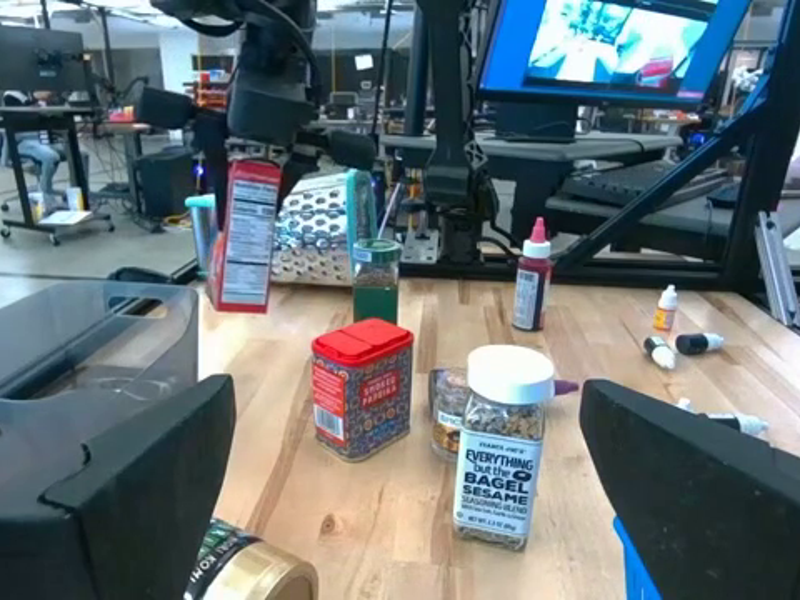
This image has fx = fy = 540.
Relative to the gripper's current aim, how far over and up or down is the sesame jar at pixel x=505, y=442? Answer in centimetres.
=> Shift 7.0 centimeters right and 12.0 centimeters down.
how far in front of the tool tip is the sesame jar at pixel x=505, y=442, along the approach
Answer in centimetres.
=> About 16.2 centimeters.
